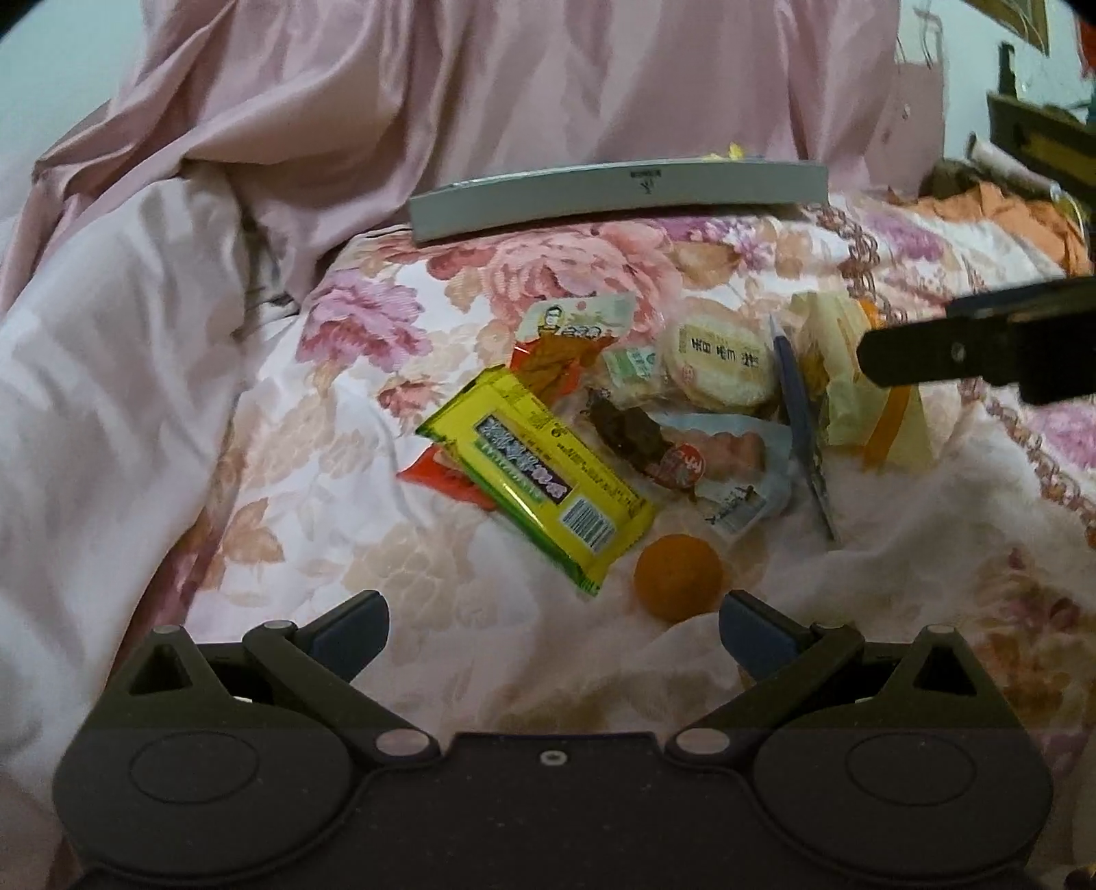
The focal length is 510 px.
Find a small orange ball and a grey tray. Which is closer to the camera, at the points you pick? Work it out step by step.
Small orange ball: at (677, 577), depth ≈ 20.4 cm
Grey tray: at (617, 196), depth ≈ 34.5 cm
Comparison: 20.4 < 34.5
Answer: small orange ball
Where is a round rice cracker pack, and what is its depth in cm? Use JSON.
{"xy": [720, 360], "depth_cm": 28.3}
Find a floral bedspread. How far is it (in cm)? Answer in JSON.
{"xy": [288, 521], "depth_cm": 25.9}
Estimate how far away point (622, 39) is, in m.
0.461
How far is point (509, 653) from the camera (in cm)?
18.5
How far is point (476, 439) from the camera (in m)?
0.230
